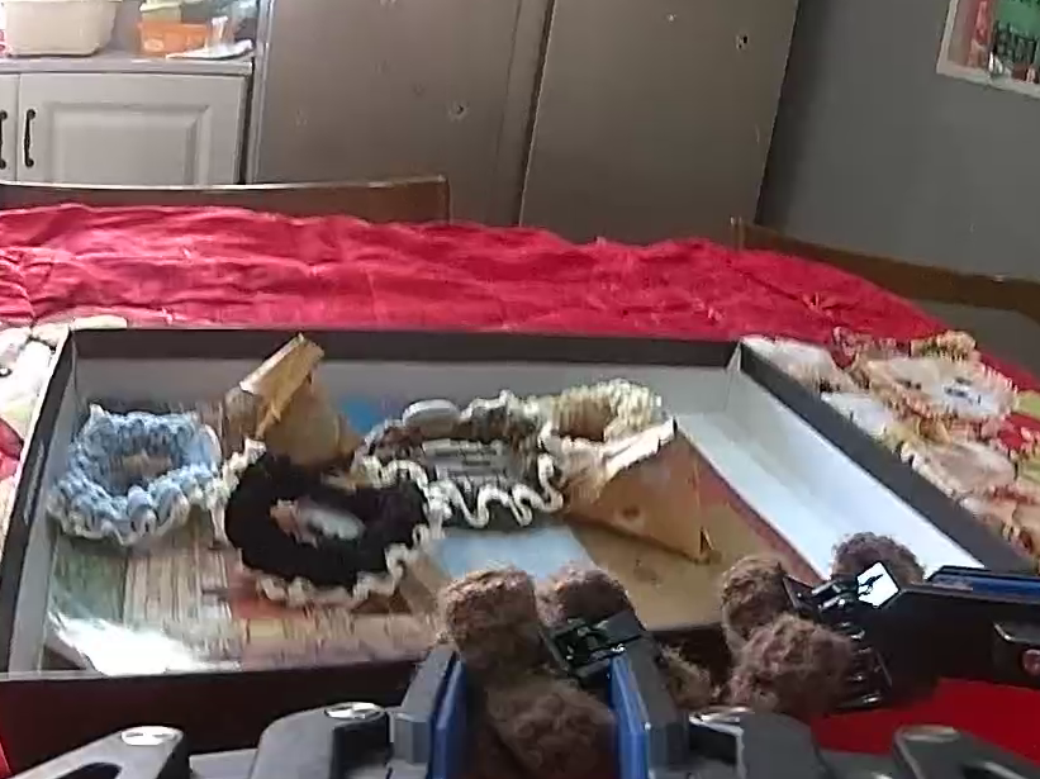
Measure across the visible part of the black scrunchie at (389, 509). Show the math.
Actual size ≈ 5.9 cm
Opposite edges: (224, 507), (411, 542)
Size in the image = sqrt((411 - 224)^2 + (542 - 507)^2) = 190 px
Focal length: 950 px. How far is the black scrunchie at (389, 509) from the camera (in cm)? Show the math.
Distance from the camera = focal length * actual size / size in the image = 950 * 5.9 / 190 = 29.5 cm
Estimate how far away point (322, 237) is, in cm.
62.9
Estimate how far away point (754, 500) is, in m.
0.38
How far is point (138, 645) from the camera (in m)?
0.24
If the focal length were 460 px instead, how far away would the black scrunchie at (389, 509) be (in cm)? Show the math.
Distance from the camera = focal length * actual size / size in the image = 460 * 5.9 / 190 = 14.3 cm
